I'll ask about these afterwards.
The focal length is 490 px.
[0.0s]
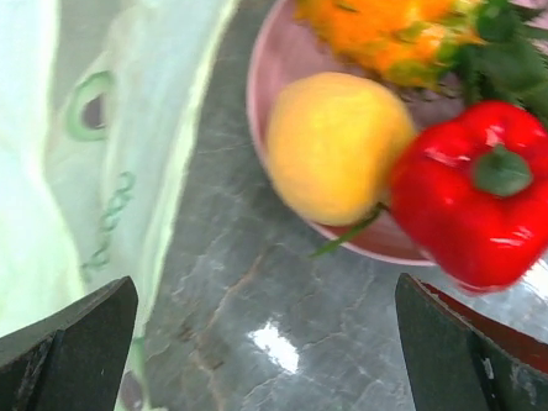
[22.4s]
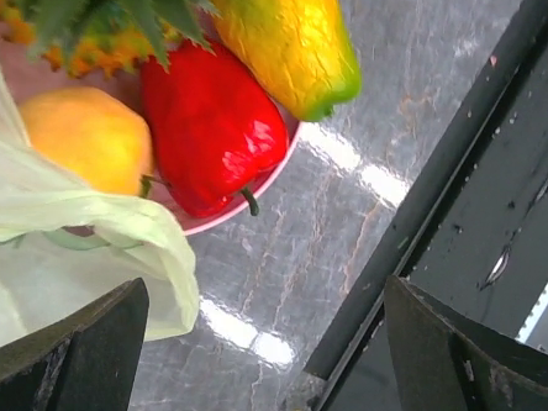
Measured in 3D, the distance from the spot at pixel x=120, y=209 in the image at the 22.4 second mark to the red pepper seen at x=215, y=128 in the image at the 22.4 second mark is 0.087 m.
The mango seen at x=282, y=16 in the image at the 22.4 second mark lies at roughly 0.241 m from the camera.
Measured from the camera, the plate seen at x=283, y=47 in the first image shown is 0.307 m away.
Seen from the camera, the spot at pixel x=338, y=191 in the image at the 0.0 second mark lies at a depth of 0.229 m.
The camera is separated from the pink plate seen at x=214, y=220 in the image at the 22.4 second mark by 0.293 m.
